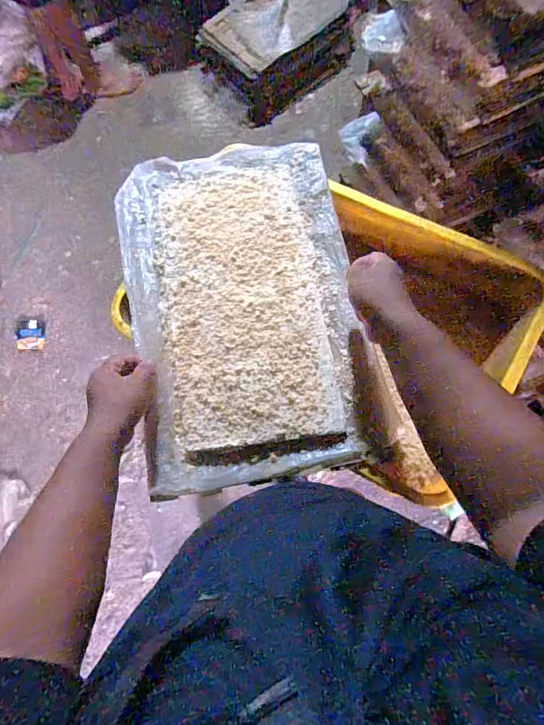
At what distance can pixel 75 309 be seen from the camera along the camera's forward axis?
1.542 meters

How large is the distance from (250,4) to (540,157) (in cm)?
151.6

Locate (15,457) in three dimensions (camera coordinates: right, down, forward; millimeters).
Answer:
(-908, 335, 1422)

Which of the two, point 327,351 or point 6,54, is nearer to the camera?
point 327,351

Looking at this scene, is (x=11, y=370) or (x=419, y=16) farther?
(x=11, y=370)

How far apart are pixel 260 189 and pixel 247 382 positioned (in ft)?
1.012

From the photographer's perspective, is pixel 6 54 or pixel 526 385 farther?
pixel 6 54

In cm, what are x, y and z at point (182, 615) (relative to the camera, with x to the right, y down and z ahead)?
(-8.5, 23.9, 37.9)

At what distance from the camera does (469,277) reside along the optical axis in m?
0.643

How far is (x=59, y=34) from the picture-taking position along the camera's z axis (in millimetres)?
1609

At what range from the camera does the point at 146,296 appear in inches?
24.45

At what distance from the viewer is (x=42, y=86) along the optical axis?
1.680 metres

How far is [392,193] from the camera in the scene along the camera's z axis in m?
0.930

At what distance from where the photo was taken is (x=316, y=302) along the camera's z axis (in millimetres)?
580

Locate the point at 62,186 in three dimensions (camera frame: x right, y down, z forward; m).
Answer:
(-0.876, -0.737, 1.684)

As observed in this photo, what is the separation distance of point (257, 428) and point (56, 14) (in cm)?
196.5

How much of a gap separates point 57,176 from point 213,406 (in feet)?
5.363

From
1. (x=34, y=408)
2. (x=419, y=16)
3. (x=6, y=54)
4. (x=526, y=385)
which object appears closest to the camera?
(x=419, y=16)

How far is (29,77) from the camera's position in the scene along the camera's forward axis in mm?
1664

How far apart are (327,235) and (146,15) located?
5.459 feet

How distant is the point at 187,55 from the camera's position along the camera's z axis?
1.668m

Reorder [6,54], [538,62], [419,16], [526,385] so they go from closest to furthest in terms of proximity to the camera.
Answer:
[538,62], [419,16], [526,385], [6,54]

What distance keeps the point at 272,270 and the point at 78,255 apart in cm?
127.4
